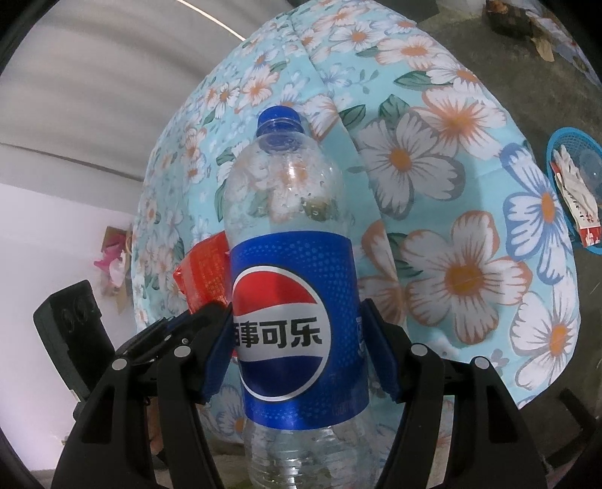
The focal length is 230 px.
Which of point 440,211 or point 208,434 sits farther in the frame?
point 208,434

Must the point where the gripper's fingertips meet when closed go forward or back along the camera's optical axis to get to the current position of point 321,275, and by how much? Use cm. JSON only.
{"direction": "back", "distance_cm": 4.2}

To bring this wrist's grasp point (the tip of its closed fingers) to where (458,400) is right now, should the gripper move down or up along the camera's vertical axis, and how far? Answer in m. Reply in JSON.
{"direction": "down", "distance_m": 0.017}

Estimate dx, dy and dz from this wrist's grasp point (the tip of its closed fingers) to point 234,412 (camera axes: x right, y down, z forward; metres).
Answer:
(-0.054, 0.099, 0.023)

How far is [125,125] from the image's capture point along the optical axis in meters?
0.845

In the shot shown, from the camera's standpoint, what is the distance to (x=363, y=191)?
0.131 metres

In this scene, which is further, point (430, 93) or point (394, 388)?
point (430, 93)

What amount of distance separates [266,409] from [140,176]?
157.4 cm

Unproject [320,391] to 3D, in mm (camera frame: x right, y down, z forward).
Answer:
(8, 51, 73)

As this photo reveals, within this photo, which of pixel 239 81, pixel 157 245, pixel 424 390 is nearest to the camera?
pixel 424 390

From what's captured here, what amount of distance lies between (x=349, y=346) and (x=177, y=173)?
343 mm

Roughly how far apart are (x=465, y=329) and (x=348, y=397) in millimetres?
69

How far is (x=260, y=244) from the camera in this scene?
0.304ft

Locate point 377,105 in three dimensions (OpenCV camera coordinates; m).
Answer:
(0.057, -0.104, 0.137)

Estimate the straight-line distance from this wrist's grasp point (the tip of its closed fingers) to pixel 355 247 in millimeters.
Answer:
49

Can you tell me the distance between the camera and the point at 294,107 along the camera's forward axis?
0.172 metres

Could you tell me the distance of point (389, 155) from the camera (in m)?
0.128

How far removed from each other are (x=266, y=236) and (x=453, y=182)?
10.3cm

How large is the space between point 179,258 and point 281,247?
0.214 meters

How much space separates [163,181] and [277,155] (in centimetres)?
34.1

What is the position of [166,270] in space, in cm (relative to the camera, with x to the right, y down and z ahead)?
(-17.8, 2.9, 27.7)

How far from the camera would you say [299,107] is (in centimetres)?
16.9

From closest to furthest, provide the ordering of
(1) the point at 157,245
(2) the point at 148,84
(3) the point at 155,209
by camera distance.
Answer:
(1) the point at 157,245, (3) the point at 155,209, (2) the point at 148,84

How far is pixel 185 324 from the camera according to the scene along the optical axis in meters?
0.155

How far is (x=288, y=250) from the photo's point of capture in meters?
0.089

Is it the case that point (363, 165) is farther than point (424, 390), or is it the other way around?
point (363, 165)

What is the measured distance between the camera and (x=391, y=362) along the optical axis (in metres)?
0.069
